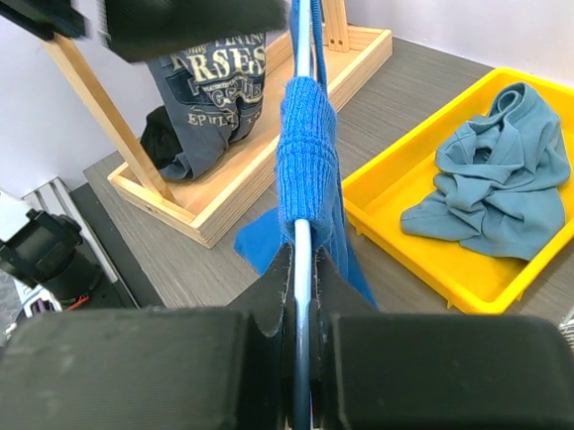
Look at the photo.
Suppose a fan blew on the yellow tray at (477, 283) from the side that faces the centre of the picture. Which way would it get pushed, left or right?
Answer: Right.
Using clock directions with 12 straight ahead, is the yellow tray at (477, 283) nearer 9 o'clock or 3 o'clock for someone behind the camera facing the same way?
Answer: 3 o'clock.
